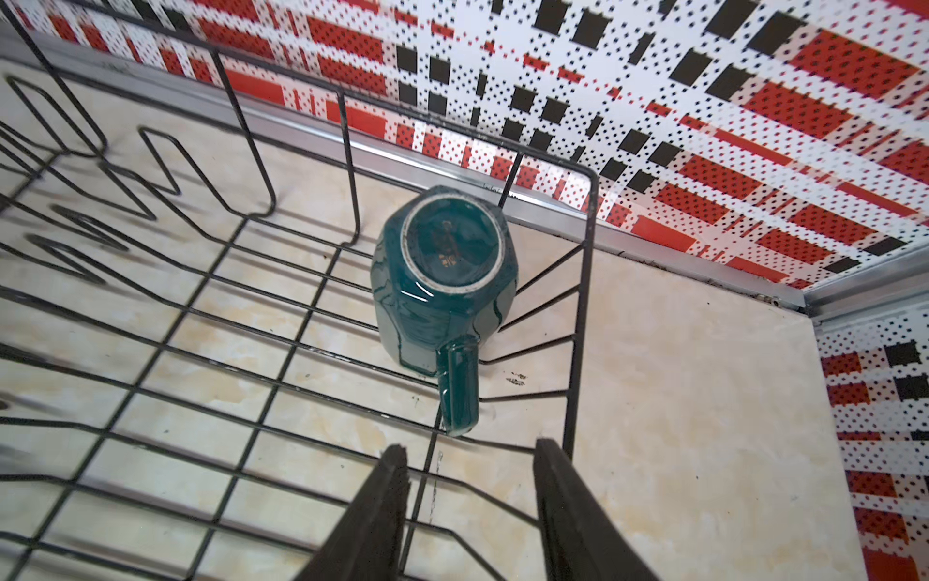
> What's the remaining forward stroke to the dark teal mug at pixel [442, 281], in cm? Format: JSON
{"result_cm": 6.1}
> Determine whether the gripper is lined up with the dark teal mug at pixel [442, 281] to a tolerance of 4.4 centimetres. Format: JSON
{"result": true}
